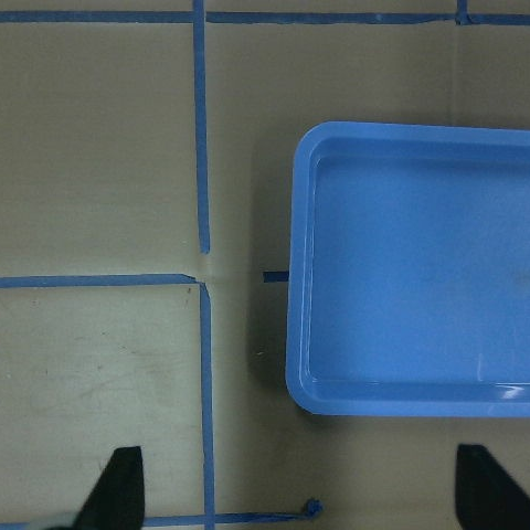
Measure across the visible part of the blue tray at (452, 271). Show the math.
Actual size ~ 24.2 cm
Edges: (448, 415), (455, 127)
Apparent size = sqrt((455 - 448)**2 + (415 - 127)**2) = 288 px
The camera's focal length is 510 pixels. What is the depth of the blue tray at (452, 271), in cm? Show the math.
Depth = focal length * actual size / apparent size = 510 * 24.2 / 288 = 42.9 cm
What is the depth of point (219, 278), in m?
0.452
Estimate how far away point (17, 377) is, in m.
0.450
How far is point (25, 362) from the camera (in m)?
0.449
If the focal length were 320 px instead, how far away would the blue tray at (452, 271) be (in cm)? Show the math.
Depth = focal length * actual size / apparent size = 320 * 24.2 / 288 = 26.9 cm
